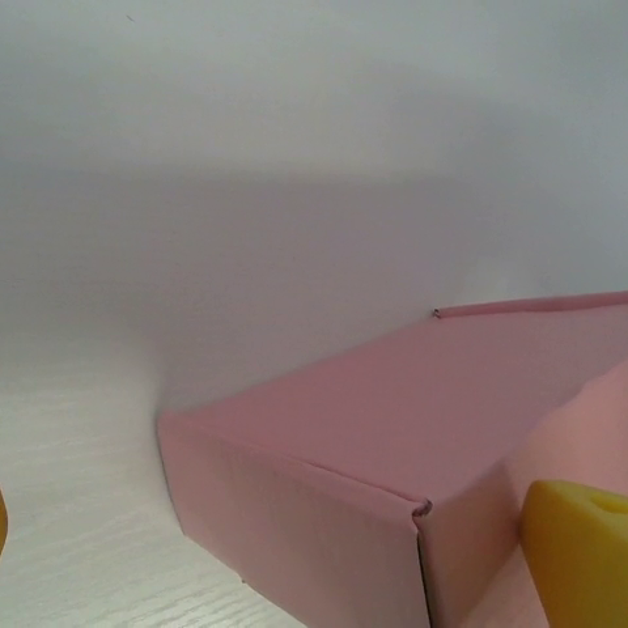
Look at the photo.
Are my fingertips within 4 cm of the paper box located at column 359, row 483?
Yes
